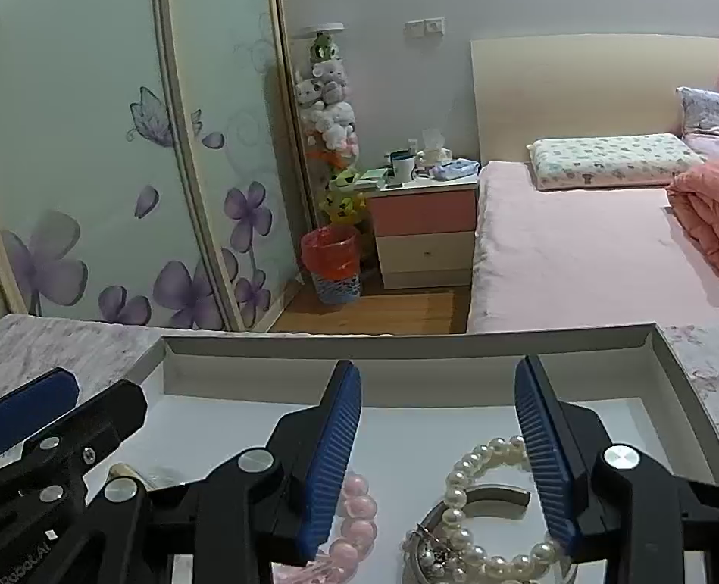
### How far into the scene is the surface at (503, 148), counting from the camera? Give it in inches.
75.1 in.

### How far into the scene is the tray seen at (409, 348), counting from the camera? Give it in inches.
10.7 in.

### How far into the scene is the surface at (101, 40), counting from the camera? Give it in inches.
41.2 in.

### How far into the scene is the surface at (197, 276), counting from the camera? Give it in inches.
61.7 in.

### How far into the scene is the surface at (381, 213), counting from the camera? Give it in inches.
75.6 in.

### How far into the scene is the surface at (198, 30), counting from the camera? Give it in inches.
56.5 in.

